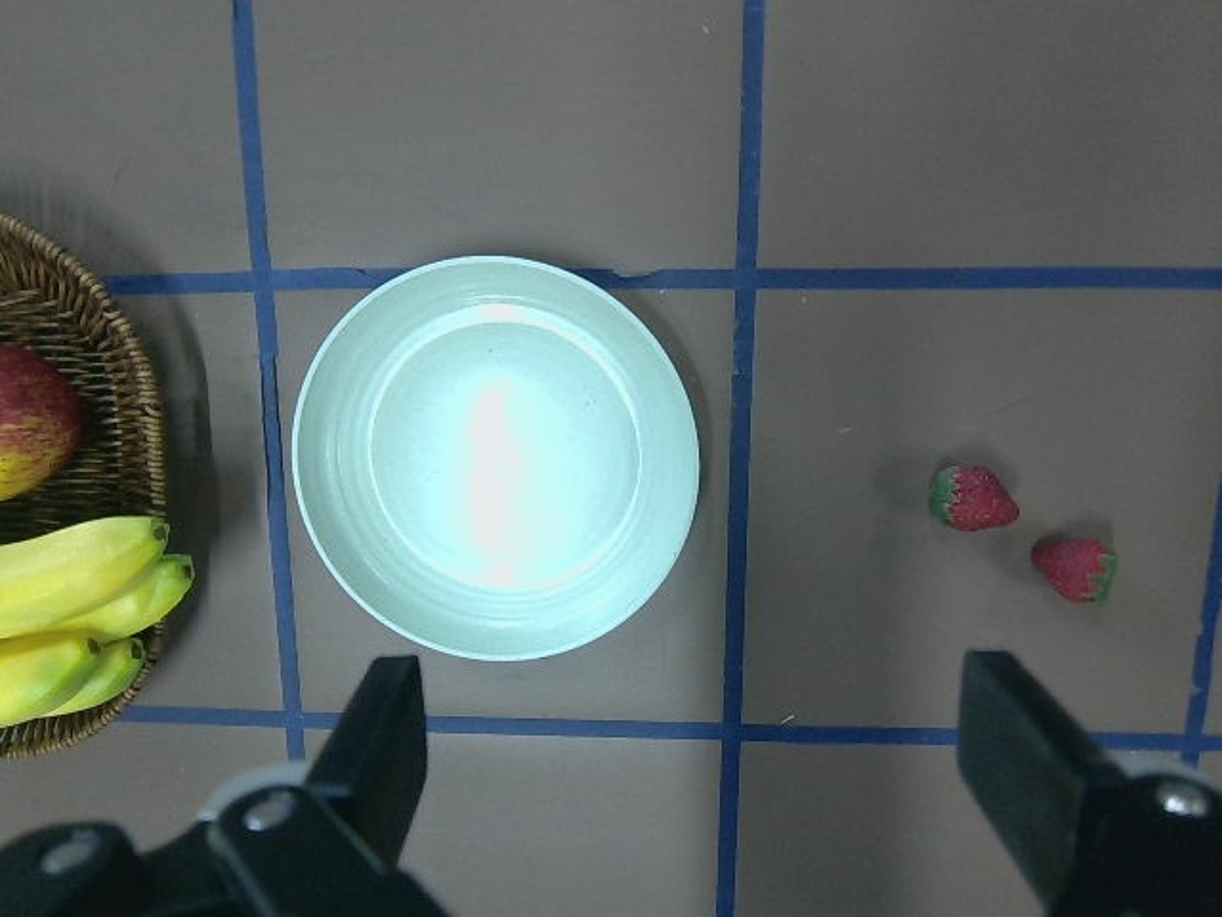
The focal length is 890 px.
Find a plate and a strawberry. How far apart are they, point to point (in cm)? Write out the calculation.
Plate: pixel (499, 453), depth ~ 44.2 cm
Strawberry: pixel (969, 497), depth ~ 41.4 cm
Offset across the image ~ 22.3 cm
Depth offset = 44.2 - 41.4 = 2.8 cm
Distance = sqrt(offset across the image**2 + depth offset**2) = sqrt(22.3**2 + 2.8**2) = 22.5 cm
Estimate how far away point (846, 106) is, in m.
0.408
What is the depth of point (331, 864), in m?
0.087
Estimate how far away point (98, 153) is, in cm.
43.2
